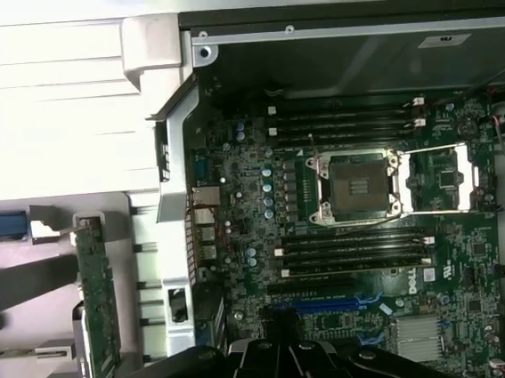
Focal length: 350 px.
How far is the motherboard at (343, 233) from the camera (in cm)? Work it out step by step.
True size ≈ 24.6 cm
Edges: (339, 98), (348, 342)
Size in pixels = sqrt((348 - 339)^2 + (342 - 98)^2) = 244 px
Depth = focal length * true size / size in pixels = 350 * 24.6 / 244 = 35.3 cm
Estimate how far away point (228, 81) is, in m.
0.287
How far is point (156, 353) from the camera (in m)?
0.373
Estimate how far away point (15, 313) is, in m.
0.364
